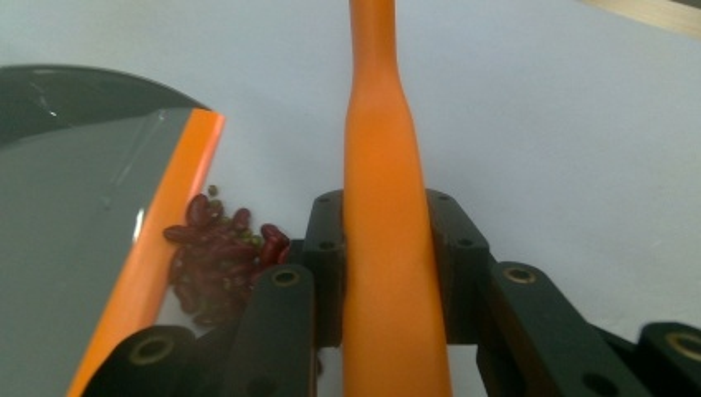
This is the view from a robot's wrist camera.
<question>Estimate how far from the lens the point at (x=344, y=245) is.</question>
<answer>8.5 cm</answer>
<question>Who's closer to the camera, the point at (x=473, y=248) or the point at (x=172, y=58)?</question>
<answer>the point at (x=473, y=248)</answer>
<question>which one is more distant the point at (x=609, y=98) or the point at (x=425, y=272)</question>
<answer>the point at (x=609, y=98)</answer>
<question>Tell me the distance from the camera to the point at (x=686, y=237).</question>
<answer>16.7 cm</answer>
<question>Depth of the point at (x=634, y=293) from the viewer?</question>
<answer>15.1 cm</answer>
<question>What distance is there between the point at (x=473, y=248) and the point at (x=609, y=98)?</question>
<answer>21.0 cm</answer>
